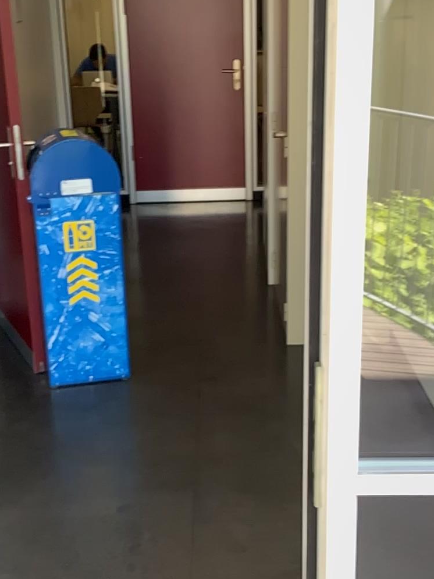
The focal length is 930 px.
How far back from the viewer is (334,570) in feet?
4.46

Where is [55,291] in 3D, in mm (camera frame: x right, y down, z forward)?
(-700, 7, 4029)

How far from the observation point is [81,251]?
3.94 metres

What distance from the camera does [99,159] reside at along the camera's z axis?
3.93m

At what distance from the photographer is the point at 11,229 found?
4.28 metres

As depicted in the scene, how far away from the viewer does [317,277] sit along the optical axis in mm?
1218

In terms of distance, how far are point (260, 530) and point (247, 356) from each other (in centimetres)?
148

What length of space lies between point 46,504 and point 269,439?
89 cm

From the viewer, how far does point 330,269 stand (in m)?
1.20

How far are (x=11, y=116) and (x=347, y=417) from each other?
299 cm

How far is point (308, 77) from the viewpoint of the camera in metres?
1.22

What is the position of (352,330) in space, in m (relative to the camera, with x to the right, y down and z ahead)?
(0.18, 0.05, 1.24)

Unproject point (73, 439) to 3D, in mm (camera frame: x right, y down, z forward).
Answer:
(-560, 583, 3599)

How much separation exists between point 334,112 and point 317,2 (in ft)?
0.44

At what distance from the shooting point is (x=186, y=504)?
3.10 meters

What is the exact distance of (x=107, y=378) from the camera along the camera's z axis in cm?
411
